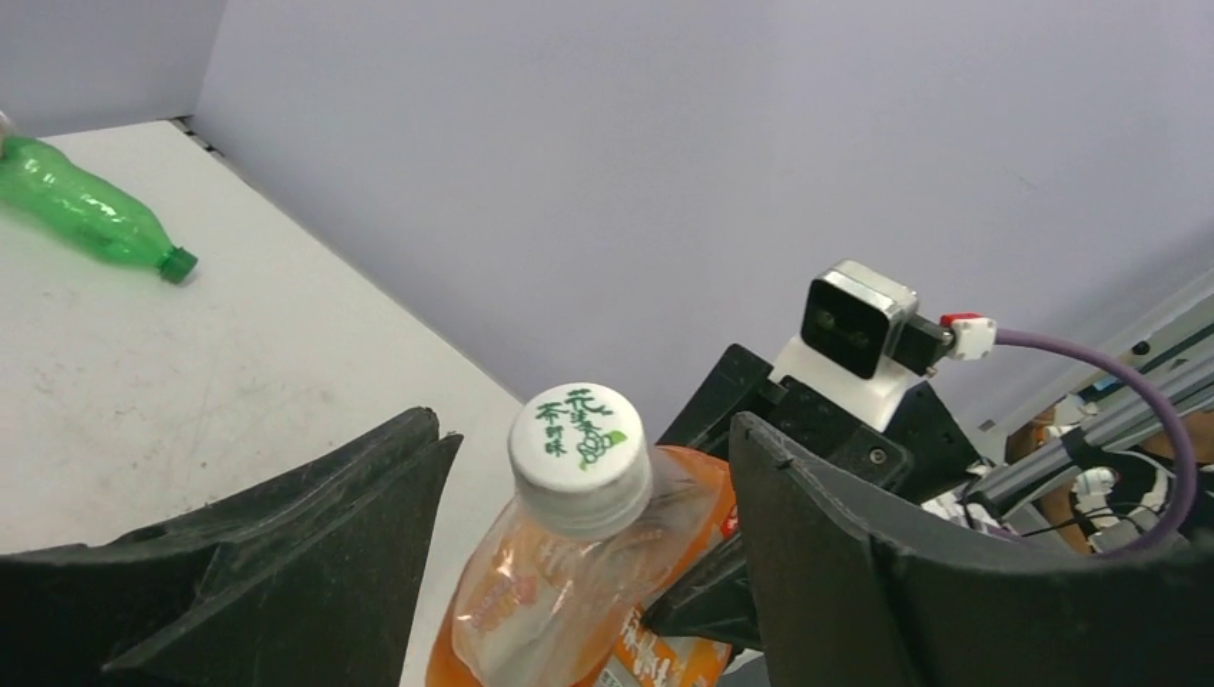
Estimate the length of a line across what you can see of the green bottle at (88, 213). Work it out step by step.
Physical size ≈ 6.2 cm
Opposite edges: (72, 243), (106, 181)
Size in pixels = sqrt((106 - 72)^2 + (243 - 181)^2) = 71 px
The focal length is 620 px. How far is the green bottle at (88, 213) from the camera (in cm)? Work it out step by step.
Depth = focal length * physical size / size in pixels = 620 * 6.2 / 71 = 54.1 cm
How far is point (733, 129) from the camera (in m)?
0.634
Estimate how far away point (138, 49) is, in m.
0.638
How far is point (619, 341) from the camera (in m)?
0.778
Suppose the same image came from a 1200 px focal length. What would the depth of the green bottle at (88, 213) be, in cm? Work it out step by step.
Depth = focal length * physical size / size in pixels = 1200 * 6.2 / 71 = 104.8 cm
